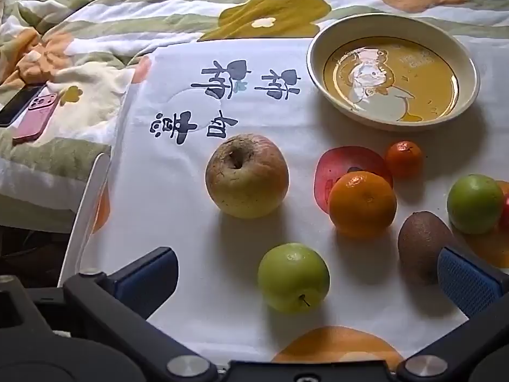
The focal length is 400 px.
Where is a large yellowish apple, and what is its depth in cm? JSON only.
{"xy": [246, 172], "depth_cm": 32.6}
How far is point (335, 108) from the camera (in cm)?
44.9
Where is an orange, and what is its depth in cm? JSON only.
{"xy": [363, 204], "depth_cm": 32.8}
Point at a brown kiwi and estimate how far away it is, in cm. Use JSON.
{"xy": [423, 234], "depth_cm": 32.1}
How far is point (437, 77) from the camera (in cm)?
47.1
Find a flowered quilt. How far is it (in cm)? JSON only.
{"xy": [74, 17], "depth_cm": 93.6}
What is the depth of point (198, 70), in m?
0.49
